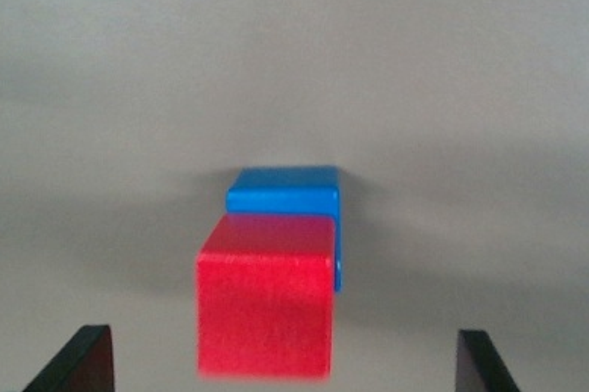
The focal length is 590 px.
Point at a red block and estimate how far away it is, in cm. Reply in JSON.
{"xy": [267, 268], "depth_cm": 20.5}
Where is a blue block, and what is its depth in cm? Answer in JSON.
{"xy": [262, 189], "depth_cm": 25.9}
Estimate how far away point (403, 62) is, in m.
0.291
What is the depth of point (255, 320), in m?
0.207
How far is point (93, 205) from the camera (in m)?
0.303
